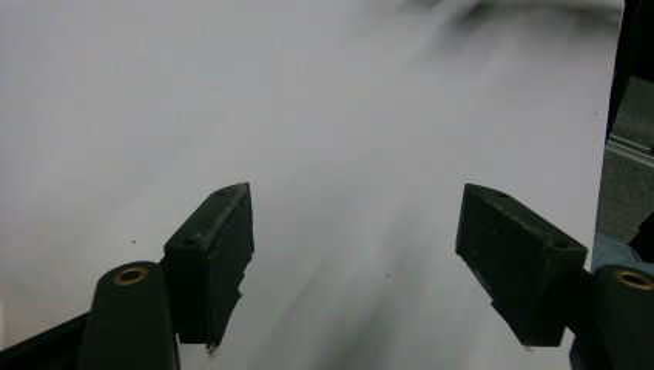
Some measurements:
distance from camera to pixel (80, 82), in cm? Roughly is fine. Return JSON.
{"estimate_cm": 20}
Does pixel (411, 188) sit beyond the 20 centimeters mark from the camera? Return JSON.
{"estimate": false}
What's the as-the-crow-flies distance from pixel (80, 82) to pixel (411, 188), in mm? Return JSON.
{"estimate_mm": 208}
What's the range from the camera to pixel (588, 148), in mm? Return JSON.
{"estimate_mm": 194}
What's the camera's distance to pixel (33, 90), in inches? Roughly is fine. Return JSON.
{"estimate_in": 8}
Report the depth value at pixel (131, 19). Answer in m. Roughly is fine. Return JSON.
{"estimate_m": 0.25}
